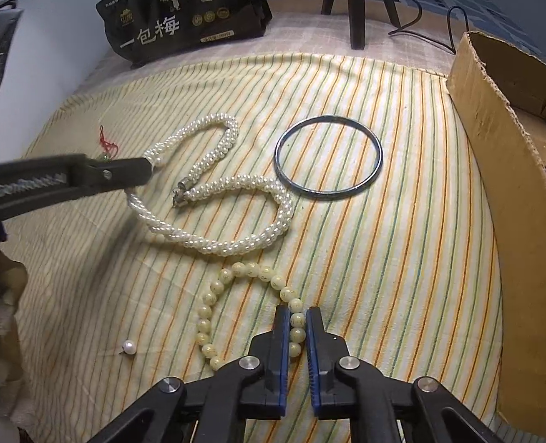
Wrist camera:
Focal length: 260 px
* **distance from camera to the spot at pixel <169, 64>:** 0.28 meters
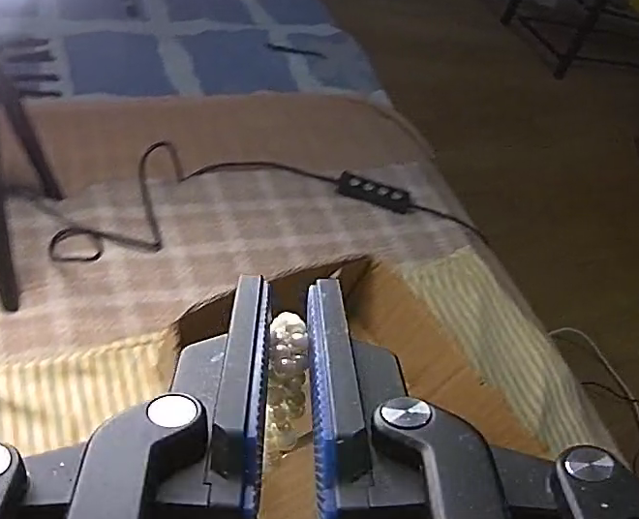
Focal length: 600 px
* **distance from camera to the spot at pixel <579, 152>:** 1.46 meters
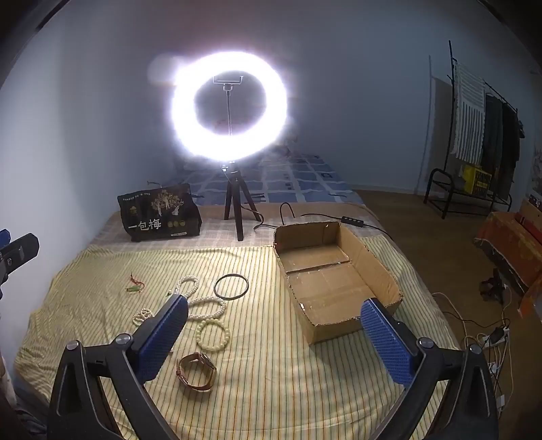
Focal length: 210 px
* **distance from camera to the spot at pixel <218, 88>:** 0.39 meters
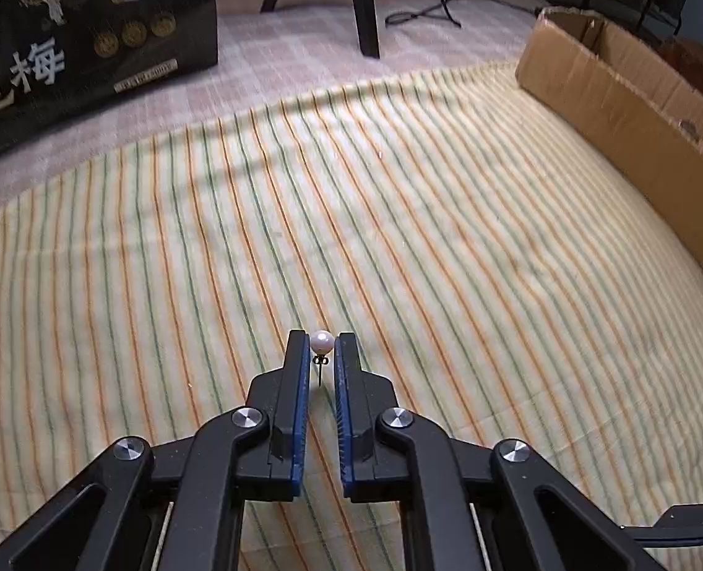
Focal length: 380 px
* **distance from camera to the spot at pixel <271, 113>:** 0.19 meters
